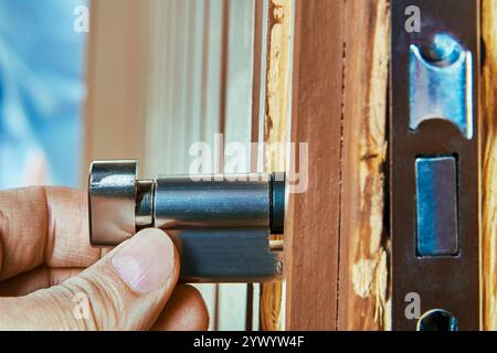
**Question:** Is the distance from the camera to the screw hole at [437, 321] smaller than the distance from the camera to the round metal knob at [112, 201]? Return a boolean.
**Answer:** True

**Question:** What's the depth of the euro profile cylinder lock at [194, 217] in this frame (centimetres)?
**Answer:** 29.9

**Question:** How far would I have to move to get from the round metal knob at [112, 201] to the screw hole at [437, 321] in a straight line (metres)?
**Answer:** 0.112

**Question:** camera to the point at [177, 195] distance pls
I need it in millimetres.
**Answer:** 299

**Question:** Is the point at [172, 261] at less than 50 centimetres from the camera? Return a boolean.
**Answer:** True

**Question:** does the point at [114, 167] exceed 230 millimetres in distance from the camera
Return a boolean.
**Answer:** True

